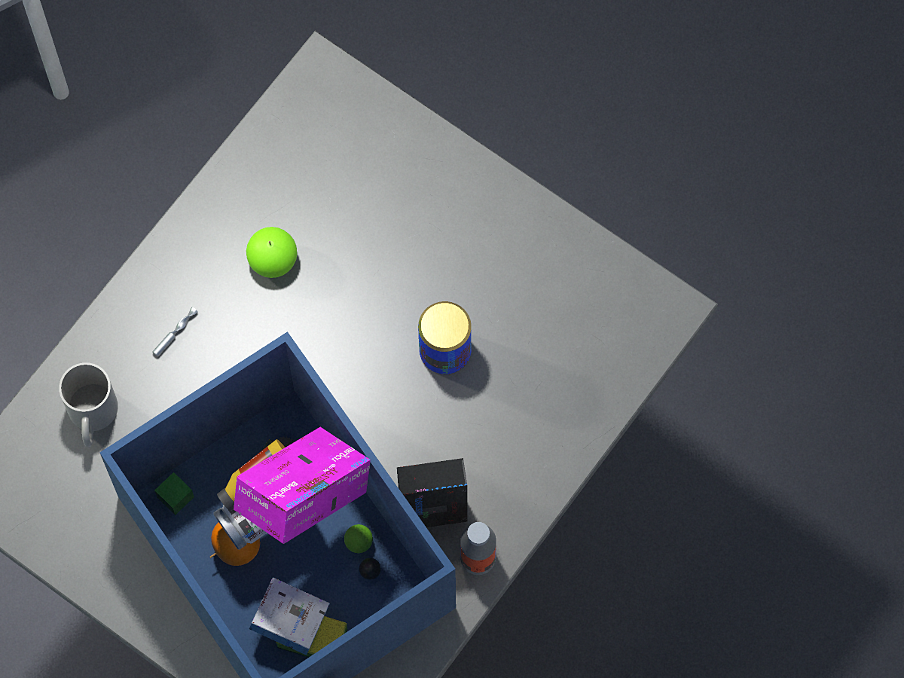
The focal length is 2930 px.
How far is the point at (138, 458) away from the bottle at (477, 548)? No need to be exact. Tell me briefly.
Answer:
roughly 48 cm
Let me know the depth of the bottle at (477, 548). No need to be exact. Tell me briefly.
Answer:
397 cm or so.
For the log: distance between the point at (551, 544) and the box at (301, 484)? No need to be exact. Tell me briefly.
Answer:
approx 118 cm
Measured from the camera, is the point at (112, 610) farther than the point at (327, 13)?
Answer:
Nope
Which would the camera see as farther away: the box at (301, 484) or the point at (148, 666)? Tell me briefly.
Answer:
The point at (148, 666) is more distant.
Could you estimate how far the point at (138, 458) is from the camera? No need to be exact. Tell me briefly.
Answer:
Looks like 399 cm.
